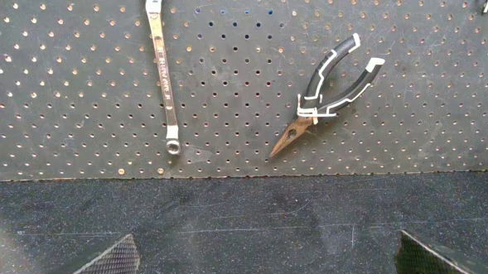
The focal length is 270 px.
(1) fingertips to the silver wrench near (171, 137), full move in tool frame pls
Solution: Left by 12.1 centimetres, down by 5.7 centimetres, forward by 22.0 centimetres.
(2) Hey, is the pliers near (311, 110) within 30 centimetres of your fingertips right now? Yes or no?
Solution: Yes.
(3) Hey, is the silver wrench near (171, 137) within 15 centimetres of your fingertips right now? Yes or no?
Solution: No.
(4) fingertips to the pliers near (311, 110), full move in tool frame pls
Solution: Right by 4.5 centimetres, down by 2.2 centimetres, forward by 22.7 centimetres.
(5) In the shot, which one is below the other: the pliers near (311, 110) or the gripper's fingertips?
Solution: The gripper's fingertips.
